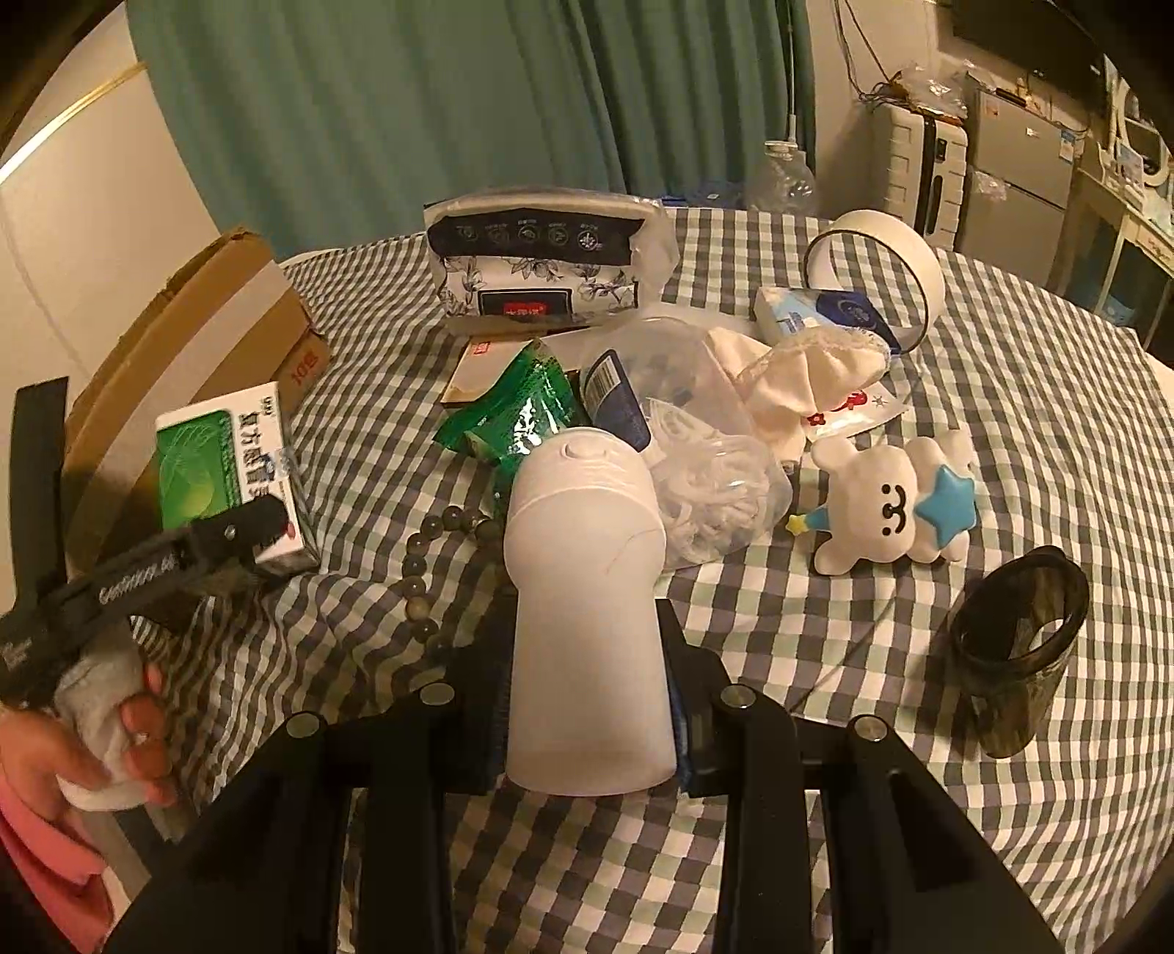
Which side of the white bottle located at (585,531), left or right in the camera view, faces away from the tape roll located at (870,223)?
Left.

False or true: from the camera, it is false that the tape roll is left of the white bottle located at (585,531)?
True.

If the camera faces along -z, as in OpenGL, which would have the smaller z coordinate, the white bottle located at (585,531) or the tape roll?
The tape roll.

